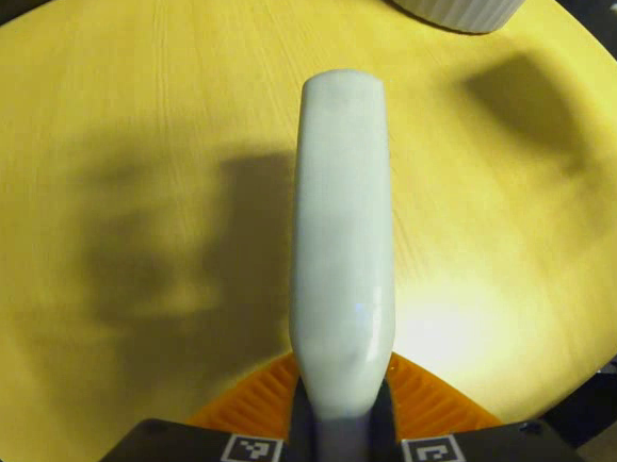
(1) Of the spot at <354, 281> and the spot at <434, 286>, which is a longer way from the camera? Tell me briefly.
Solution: The farther one is the spot at <434, 286>.
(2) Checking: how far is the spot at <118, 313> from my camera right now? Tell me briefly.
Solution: 210 millimeters, roughly.
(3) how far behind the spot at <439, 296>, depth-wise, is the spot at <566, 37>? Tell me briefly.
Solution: Around 73 millimeters deeper.
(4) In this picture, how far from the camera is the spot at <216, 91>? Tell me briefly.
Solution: 245 millimeters from the camera.
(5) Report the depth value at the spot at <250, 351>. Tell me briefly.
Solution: Approximately 211 millimeters.
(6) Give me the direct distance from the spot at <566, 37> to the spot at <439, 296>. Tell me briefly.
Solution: Close to 446 millimeters.
